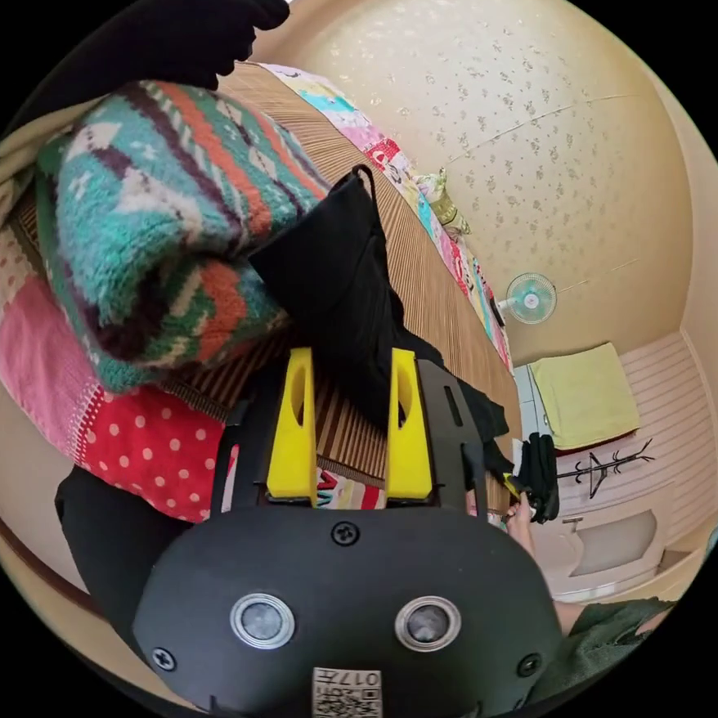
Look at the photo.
What is the depth value of pixel (x=461, y=326), in cm?
I'd say 89.9 cm.
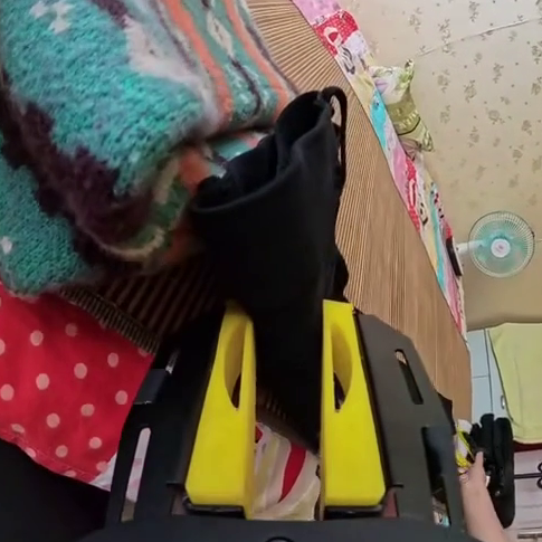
What is the depth value of pixel (x=476, y=176), in cm?
I'd say 185.3 cm.
